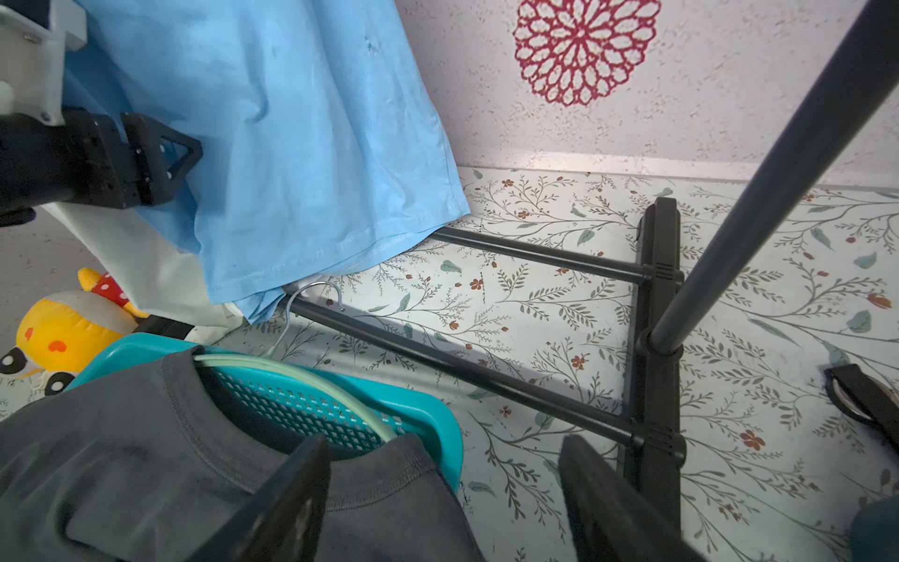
With respect to the gripper tips, the lateral displacement of the teal basket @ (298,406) is 12 centimetres to the left.
For the fingertips to be even with the teal basket, the arm must advance 12 centimetres.
